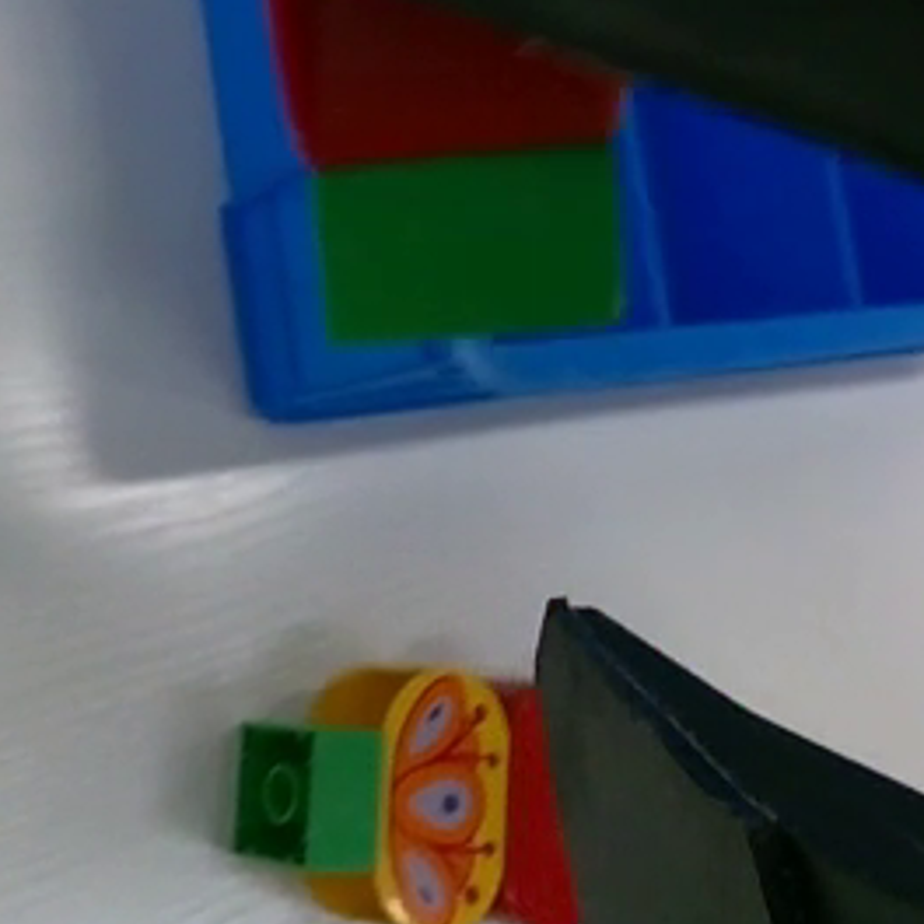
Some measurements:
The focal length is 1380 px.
Looking at the green lego brick at (x=453, y=246), would the blue tray at (x=778, y=253) have to come closer to the camera or go farther from it to end up there?
Answer: Closer
in the image, relative to the blue tray at (x=778, y=253), is the red lego at (x=397, y=78) left or right?
Answer: Left
Suppose the blue tray at (x=778, y=253) doesn't move. Would the red lego at (x=397, y=78) have to travel farther from the camera or closer to the camera to reach it?
Answer: Farther
Horizontally, relative to the blue tray at (x=778, y=253), is the green lego brick at (x=453, y=246) left or right in the picture?
Answer: Left
To land on the green lego brick at (x=453, y=246), should the red lego at (x=397, y=78) move up or down on screen?
Answer: Down
Would the robot find the green lego brick at (x=453, y=246) narrow enough for its fingers, which open to 7 mm? Reply YES or NO.
Answer: NO
